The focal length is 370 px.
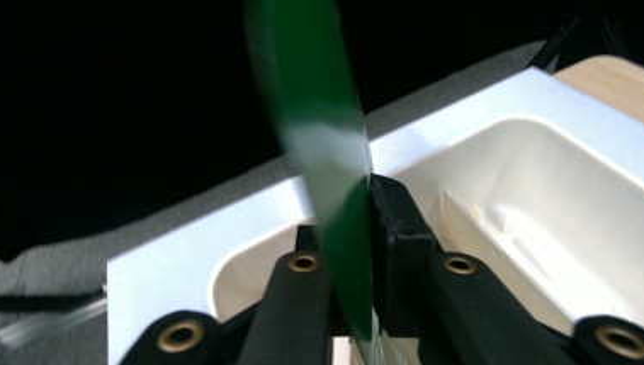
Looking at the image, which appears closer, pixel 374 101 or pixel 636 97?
pixel 636 97

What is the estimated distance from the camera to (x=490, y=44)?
122.2cm

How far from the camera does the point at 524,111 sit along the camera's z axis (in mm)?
374

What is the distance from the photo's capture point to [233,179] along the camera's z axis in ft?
3.846

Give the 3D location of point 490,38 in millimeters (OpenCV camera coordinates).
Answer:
(554, -476, 1203)

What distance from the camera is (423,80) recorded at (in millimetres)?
1248

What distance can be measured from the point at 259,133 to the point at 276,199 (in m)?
0.737

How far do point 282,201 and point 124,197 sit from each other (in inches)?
35.64

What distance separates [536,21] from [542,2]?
62mm

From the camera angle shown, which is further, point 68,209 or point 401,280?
point 68,209

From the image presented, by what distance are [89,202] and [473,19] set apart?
1280mm

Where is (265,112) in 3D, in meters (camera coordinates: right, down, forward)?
(-0.156, -0.194, 1.026)

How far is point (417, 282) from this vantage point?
0.247ft

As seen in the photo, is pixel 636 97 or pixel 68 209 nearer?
pixel 636 97

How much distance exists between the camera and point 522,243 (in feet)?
0.915

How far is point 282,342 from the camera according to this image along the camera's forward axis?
53 mm

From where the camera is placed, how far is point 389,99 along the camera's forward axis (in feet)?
4.136

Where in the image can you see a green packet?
(337, 219)
